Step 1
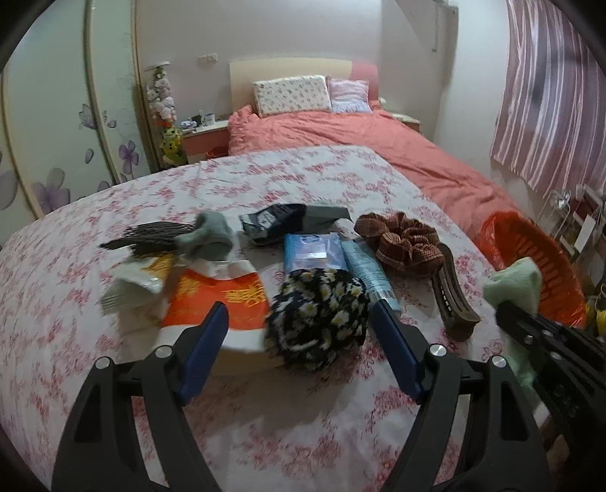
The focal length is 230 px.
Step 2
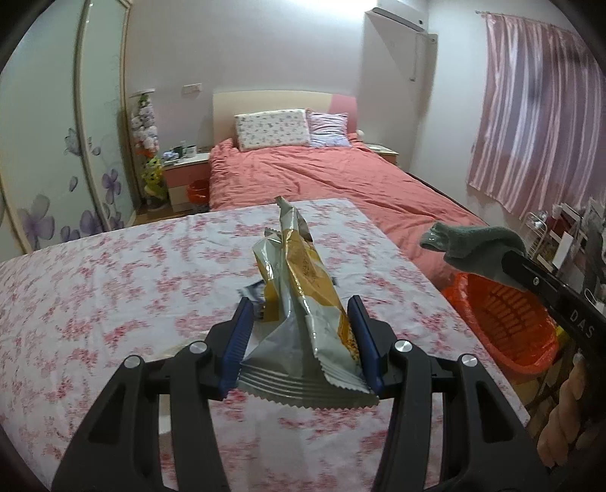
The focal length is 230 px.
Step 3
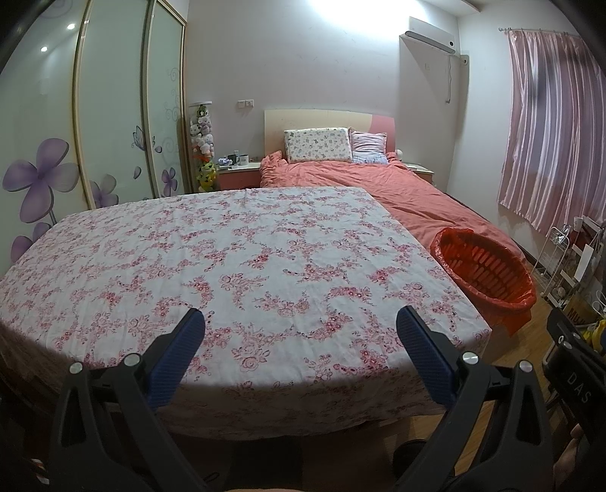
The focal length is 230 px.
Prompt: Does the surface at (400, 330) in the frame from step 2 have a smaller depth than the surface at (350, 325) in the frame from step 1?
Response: no

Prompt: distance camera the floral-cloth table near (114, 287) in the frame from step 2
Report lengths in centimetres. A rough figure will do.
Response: 27

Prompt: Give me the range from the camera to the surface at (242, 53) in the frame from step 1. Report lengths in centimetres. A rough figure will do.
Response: 151

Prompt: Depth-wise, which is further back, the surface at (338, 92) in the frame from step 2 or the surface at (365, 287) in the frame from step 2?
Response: surface at (338, 92) in the frame from step 2

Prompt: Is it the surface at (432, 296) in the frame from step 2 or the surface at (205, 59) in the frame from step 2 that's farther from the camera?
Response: surface at (205, 59) in the frame from step 2

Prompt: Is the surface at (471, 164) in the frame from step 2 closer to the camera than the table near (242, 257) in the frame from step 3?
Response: no

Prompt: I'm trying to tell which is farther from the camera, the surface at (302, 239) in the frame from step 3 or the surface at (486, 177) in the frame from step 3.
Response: surface at (486, 177) in the frame from step 3

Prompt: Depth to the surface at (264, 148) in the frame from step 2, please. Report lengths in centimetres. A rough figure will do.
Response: 184

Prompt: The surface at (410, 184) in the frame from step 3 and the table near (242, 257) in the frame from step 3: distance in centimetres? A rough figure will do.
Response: 178

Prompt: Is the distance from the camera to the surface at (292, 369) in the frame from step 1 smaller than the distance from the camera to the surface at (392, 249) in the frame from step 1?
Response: yes

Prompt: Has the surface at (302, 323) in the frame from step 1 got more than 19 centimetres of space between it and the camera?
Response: no

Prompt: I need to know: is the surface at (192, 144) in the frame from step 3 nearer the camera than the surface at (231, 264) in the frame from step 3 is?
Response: no

